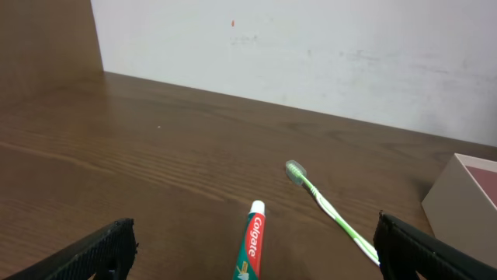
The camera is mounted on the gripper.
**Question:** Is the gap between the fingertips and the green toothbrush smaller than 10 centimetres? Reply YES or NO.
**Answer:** NO

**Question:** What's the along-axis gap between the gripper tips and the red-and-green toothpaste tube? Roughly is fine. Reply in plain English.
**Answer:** Moving straight along its axis, the tool tip reaches the level of the red-and-green toothpaste tube after 11 centimetres.

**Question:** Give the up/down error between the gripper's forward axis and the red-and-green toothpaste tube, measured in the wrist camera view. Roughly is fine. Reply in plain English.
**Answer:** For the arm to point straight at the red-and-green toothpaste tube, its up/down shift in the gripper's own frame is 14 centimetres down.

